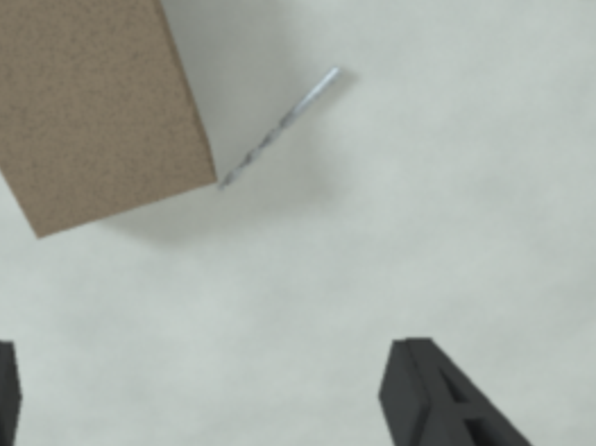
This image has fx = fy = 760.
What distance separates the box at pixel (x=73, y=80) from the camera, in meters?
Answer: 0.224
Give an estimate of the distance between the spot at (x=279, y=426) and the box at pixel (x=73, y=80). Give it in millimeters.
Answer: 216
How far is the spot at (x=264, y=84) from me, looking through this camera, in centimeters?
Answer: 26.8
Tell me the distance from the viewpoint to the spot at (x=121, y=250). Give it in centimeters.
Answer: 29.5
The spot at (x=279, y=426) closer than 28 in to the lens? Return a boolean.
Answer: True
